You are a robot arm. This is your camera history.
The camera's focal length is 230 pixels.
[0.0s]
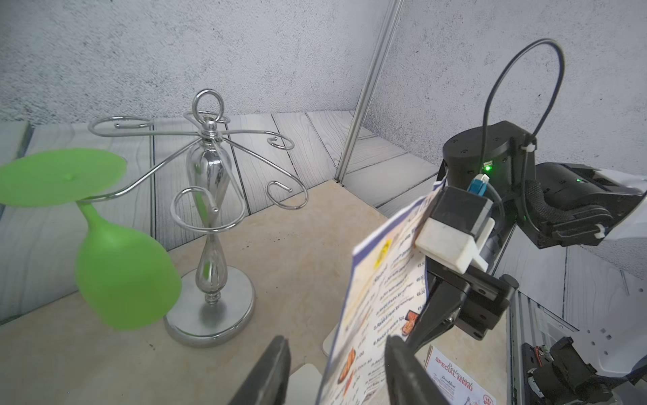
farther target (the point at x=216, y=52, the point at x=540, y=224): point at x=216, y=52
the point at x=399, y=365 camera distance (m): 0.075
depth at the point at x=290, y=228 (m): 0.626
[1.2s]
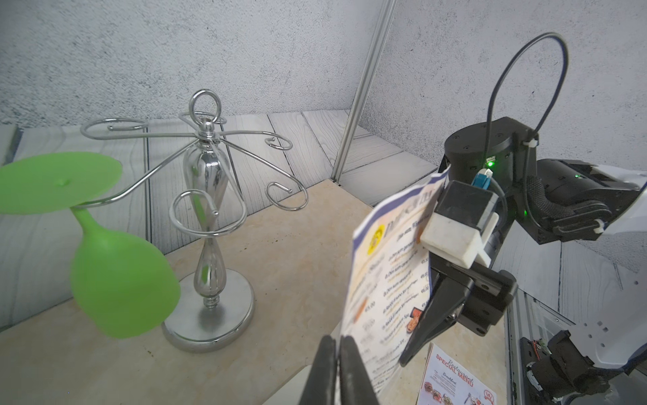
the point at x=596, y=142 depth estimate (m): 0.540
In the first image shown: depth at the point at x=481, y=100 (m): 0.629
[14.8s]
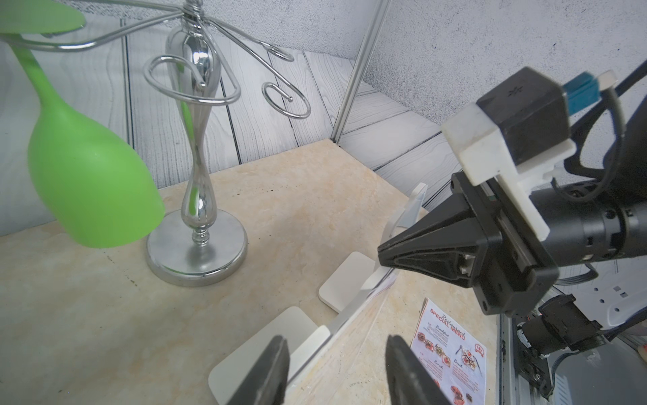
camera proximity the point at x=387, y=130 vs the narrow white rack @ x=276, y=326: narrow white rack @ x=276, y=326
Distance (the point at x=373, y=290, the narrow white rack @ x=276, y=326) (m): 0.218
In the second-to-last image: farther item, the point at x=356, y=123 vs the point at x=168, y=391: point at x=356, y=123
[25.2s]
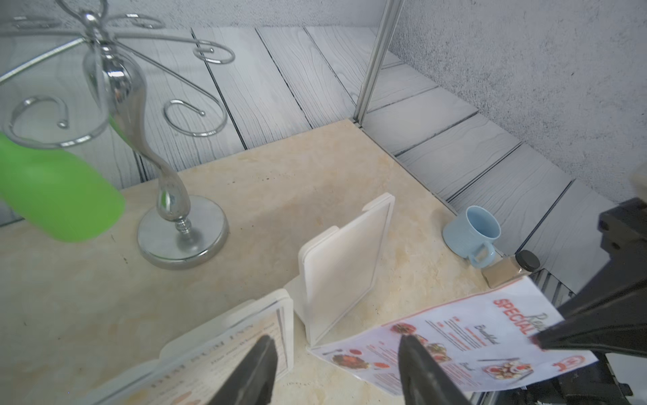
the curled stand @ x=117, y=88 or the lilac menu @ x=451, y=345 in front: lilac menu
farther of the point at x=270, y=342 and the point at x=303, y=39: point at x=303, y=39
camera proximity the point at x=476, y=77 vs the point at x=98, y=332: point at x=98, y=332
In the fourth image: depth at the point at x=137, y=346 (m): 0.326
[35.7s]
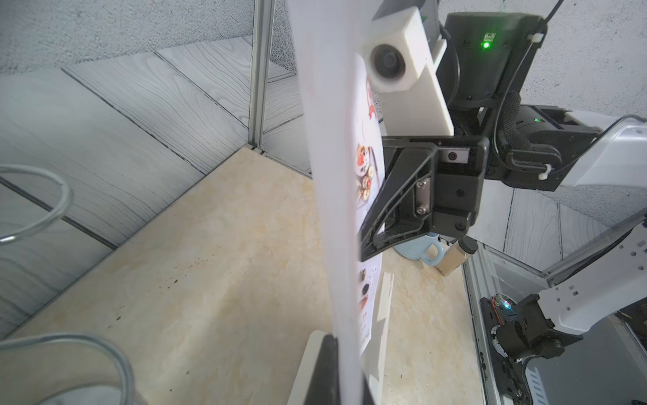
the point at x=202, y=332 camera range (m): 0.342
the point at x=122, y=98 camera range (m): 0.313
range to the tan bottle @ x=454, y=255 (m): 0.541
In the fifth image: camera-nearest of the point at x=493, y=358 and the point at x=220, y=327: point at x=220, y=327
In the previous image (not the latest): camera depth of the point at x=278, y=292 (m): 0.210
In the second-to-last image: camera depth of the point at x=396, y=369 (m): 0.211
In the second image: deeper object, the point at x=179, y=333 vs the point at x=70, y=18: point at x=179, y=333
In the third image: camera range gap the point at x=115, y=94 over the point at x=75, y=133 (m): 0.149
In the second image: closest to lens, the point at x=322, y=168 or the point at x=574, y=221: point at x=574, y=221
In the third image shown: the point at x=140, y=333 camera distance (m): 0.281
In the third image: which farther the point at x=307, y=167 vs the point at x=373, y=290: point at x=307, y=167
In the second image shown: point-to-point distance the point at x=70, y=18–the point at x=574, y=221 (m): 0.546
